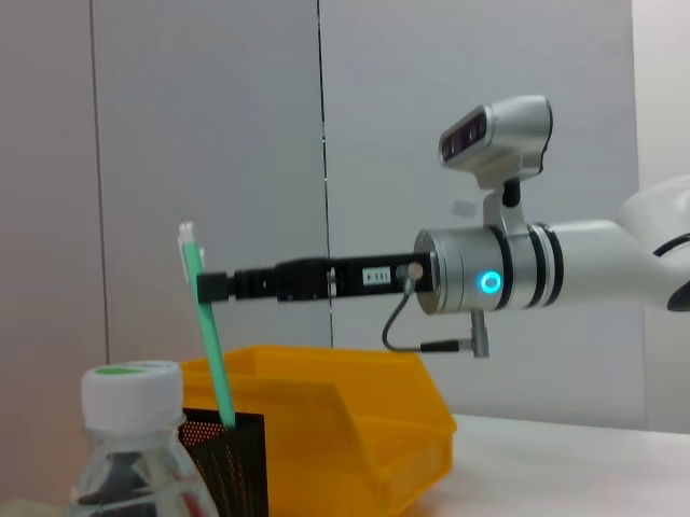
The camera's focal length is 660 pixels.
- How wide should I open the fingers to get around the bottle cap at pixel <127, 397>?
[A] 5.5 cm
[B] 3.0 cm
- [B] 3.0 cm
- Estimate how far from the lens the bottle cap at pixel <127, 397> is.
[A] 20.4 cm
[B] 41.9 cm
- [A] 20.4 cm
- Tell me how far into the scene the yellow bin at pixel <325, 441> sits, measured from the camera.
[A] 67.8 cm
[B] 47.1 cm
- [B] 47.1 cm
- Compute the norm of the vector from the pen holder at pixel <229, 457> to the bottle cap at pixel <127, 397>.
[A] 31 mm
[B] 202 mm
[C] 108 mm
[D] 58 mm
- [B] 202 mm
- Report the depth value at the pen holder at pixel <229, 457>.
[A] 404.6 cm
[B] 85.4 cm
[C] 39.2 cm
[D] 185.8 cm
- [C] 39.2 cm
